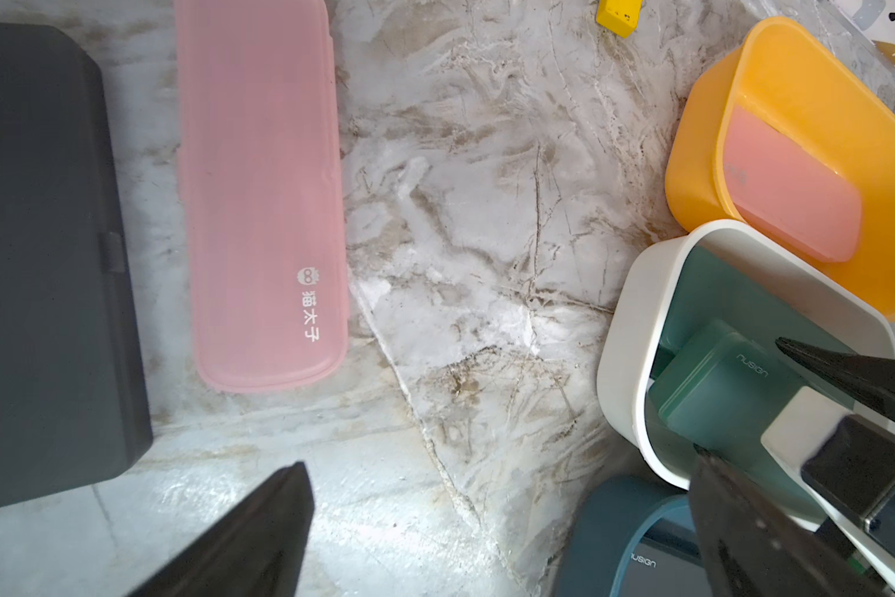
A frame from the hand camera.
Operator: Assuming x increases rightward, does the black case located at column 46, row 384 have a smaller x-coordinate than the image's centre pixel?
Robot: yes
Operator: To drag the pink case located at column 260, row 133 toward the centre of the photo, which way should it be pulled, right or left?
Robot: right
